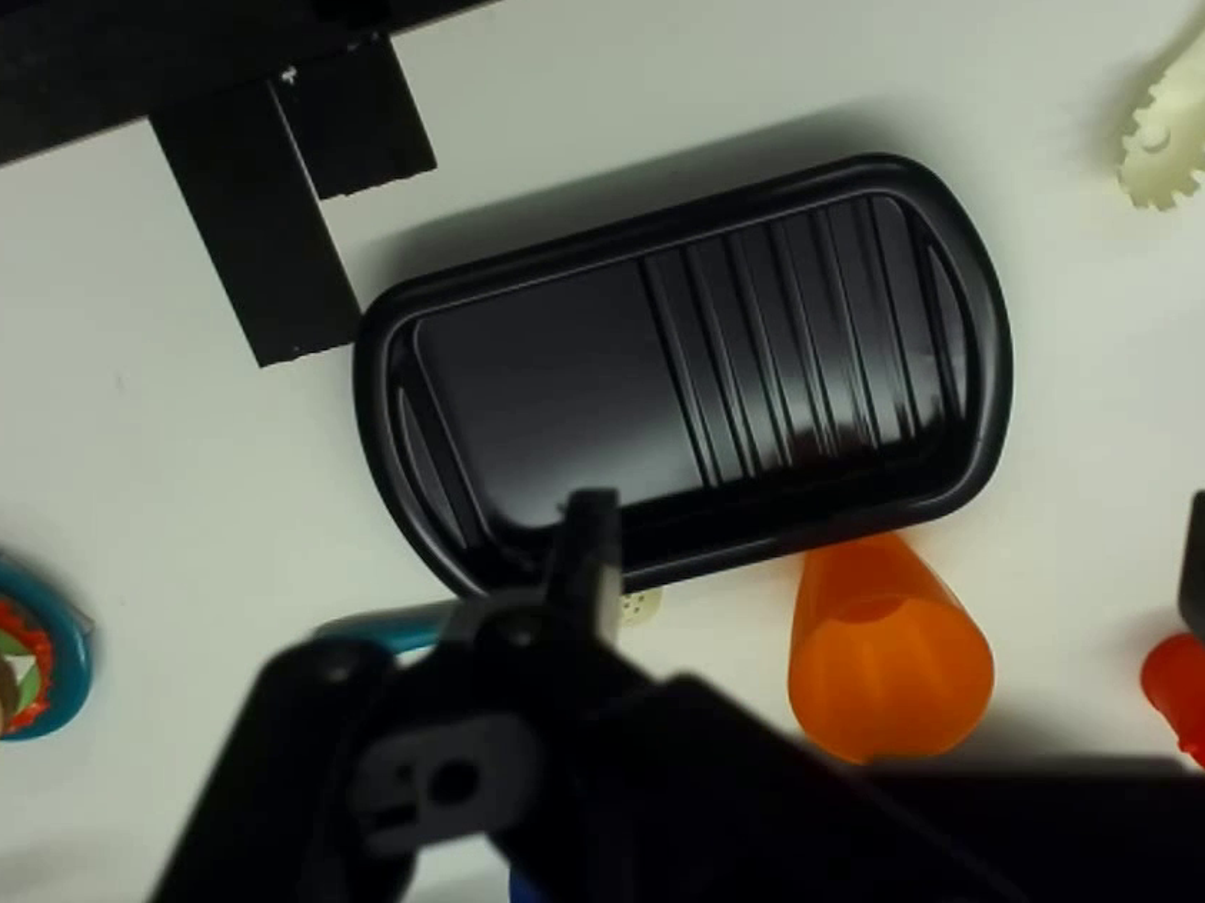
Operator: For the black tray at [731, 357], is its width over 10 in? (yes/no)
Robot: no
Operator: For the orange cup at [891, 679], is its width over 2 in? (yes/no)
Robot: yes
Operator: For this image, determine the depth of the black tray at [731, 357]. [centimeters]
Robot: The depth is 43.1 cm.
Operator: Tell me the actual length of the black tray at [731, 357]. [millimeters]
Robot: It's 256 mm long.
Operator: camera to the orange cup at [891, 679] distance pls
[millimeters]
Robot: Estimated at 442 mm.
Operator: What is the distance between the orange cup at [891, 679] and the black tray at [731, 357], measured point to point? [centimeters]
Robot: Straight line: 15.2 cm.
